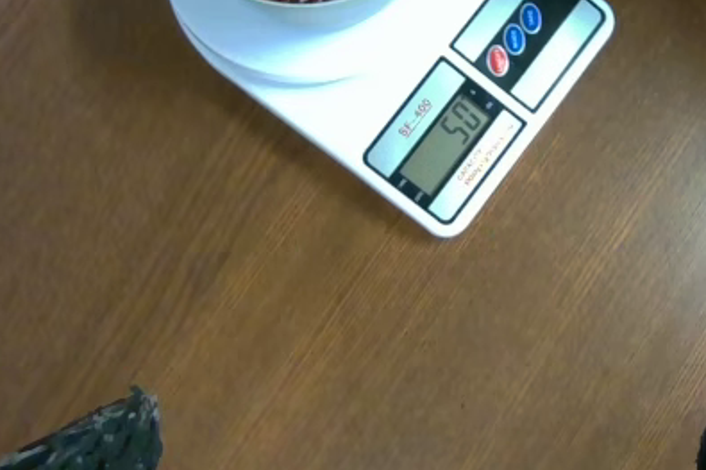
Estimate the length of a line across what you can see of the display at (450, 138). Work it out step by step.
True size: about 5.1 cm
Edge pixels: (414, 185), (476, 106)
Size in pixels = sqrt((476 - 414)^2 + (185 - 106)^2) = 100 px
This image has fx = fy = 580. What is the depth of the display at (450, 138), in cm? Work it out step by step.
Depth = focal length * true size / size in pixels = 580 * 5.1 / 100 = 29.6 cm
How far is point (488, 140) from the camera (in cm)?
29.6
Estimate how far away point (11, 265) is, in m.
0.301
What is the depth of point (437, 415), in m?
0.295
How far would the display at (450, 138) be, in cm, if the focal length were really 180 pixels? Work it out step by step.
Depth = focal length * true size / size in pixels = 180 * 5.1 / 100 = 9.2 cm
